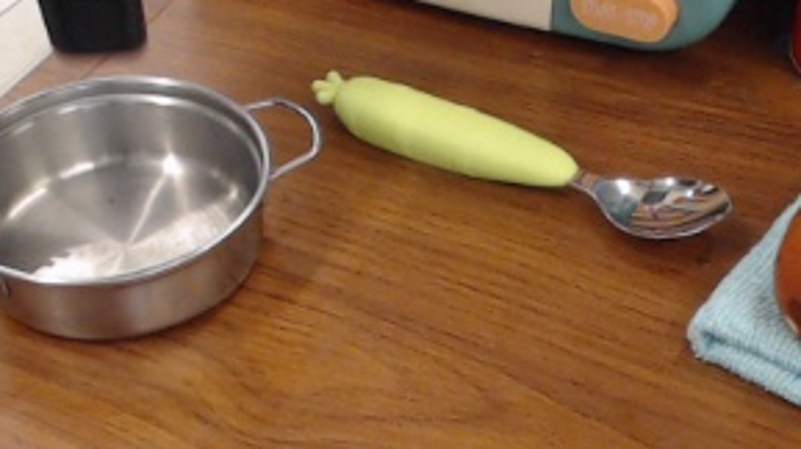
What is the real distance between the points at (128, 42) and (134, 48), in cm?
0.5
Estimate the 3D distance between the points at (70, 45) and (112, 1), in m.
0.019
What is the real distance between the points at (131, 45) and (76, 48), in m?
0.017
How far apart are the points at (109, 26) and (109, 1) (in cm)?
0.8
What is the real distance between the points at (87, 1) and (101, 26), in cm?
0.9
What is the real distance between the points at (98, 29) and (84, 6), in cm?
0.8
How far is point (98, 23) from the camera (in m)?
0.484
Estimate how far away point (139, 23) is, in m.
0.481
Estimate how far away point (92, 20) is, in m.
0.483
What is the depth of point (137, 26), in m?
0.481
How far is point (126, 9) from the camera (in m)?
0.475
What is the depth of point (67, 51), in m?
0.485
